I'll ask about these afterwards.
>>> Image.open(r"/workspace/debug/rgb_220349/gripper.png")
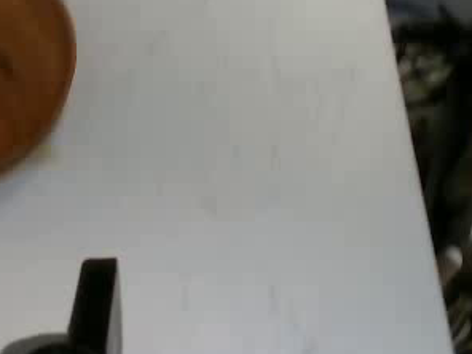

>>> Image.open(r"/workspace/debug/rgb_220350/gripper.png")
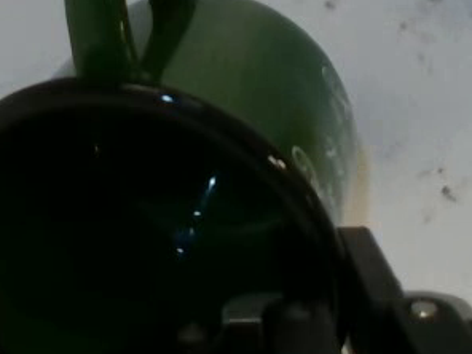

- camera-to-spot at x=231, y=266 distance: 229 mm
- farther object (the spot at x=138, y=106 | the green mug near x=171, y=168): the green mug near x=171, y=168
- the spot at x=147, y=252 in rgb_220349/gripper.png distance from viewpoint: 474 mm
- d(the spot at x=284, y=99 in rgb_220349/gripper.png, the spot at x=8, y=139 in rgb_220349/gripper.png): 148 mm
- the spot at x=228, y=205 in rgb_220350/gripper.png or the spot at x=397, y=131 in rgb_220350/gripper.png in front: the spot at x=228, y=205 in rgb_220350/gripper.png
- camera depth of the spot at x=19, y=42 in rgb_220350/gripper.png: 338 mm
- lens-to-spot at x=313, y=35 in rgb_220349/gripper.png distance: 538 mm
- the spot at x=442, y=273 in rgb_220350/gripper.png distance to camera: 302 mm
